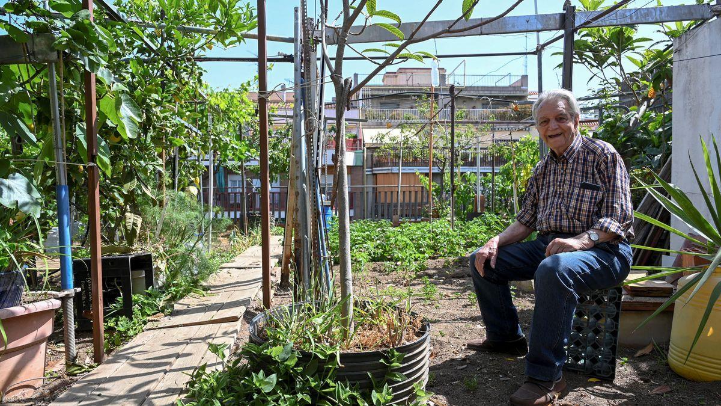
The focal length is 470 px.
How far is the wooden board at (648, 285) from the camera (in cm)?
249.2
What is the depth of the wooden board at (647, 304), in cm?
246.9
